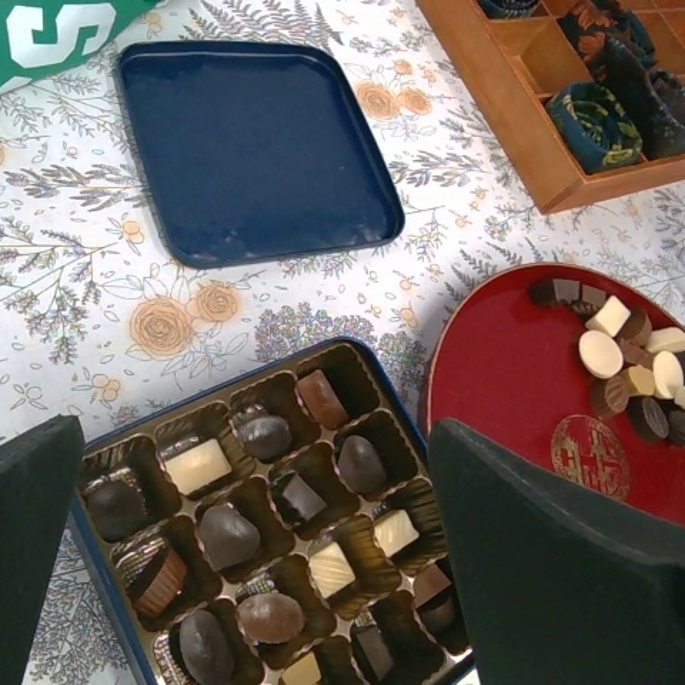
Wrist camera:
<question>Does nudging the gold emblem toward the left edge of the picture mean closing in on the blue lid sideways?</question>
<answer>yes</answer>
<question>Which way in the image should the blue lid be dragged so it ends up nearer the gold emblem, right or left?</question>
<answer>right</answer>
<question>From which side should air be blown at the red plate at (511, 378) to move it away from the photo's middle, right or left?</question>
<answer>left</answer>
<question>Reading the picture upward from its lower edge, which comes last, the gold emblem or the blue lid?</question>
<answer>the blue lid</answer>
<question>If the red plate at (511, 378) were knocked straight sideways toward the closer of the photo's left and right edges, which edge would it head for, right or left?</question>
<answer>right</answer>
